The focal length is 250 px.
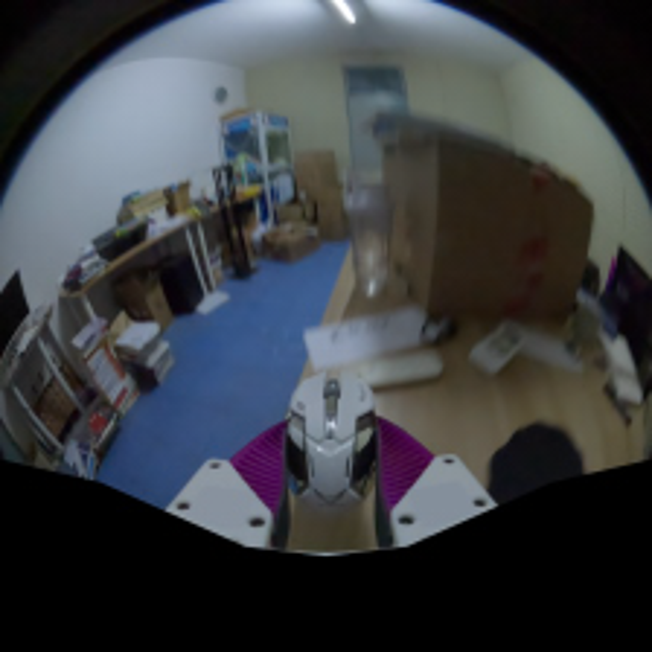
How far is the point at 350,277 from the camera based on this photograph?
0.59 metres

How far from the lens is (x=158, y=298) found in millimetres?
1704

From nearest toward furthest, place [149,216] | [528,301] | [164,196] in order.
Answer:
1. [528,301]
2. [149,216]
3. [164,196]

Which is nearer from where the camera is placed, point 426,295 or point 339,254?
point 426,295

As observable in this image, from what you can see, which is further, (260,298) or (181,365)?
(260,298)

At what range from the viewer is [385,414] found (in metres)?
0.29

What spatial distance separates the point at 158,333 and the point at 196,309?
2.502 ft

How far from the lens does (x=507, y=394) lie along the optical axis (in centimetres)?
28.3

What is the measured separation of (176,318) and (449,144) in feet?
7.33

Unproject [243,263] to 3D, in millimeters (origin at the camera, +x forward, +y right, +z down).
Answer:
(2404, -833, -619)

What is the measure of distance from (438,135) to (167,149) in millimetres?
2730

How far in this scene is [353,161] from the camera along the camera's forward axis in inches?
117.49

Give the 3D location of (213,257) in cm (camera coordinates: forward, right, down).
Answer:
(233.6, -113.6, -68.5)

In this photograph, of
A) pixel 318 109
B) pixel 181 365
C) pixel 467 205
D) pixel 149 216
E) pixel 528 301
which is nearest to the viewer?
pixel 467 205

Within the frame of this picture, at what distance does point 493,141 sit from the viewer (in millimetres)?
249

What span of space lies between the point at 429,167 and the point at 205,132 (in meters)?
3.20

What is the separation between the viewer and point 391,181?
555 millimetres

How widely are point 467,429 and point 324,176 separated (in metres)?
3.22

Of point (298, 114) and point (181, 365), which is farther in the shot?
point (298, 114)

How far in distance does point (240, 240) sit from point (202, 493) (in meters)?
2.57

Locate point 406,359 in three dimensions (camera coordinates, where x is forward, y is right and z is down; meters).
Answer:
(0.349, 0.113, 0.048)

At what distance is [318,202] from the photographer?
9.358ft

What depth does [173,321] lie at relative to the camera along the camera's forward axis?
6.216 ft
